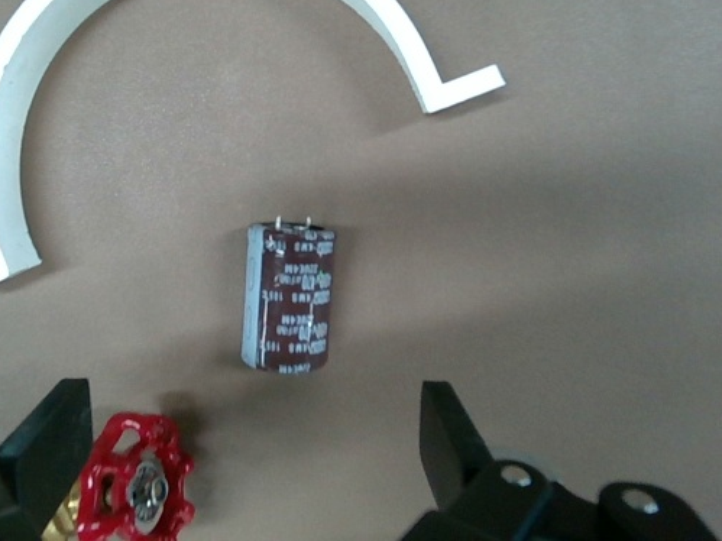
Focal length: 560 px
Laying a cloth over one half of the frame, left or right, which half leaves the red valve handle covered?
left
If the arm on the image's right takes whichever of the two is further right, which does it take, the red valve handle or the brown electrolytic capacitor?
the brown electrolytic capacitor
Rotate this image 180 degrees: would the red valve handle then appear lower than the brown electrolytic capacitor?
no
